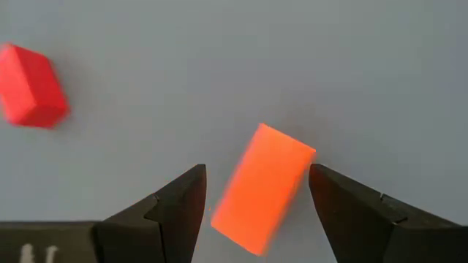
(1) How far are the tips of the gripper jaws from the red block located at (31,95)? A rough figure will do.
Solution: 185 millimeters
